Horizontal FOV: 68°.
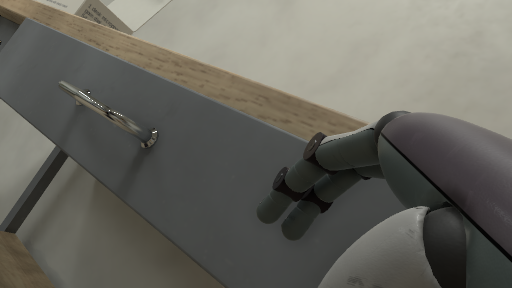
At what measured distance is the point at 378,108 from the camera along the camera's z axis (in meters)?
1.026

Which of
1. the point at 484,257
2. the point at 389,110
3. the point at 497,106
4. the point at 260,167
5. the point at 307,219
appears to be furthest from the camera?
the point at 389,110

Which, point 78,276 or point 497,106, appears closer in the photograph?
point 497,106

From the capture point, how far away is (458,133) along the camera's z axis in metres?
0.094

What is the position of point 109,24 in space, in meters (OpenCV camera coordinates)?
(-0.354, -0.288, 0.913)

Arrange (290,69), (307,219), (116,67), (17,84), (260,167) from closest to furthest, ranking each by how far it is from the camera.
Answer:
(307,219) → (260,167) → (116,67) → (17,84) → (290,69)

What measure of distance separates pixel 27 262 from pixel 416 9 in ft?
4.757

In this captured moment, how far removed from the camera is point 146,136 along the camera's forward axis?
34.0cm

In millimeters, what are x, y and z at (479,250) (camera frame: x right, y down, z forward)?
(40, 19, 67)

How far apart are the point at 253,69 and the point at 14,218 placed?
1013mm

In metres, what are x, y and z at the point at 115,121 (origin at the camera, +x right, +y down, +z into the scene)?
(-0.121, -0.019, 0.325)

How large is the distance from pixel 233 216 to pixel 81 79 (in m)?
0.278

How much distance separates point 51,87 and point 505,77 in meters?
0.968

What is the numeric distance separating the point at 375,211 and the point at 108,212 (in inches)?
49.04

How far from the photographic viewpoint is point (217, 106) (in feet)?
1.075

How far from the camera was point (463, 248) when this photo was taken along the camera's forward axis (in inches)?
2.84

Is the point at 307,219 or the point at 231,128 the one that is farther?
the point at 231,128

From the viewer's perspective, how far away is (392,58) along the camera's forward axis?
106.8 centimetres

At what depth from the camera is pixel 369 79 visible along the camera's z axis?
107.4 centimetres

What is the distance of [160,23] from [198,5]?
0.194 m

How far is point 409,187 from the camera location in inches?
3.77

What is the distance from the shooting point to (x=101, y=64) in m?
0.433

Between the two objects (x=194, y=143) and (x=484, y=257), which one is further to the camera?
(x=194, y=143)
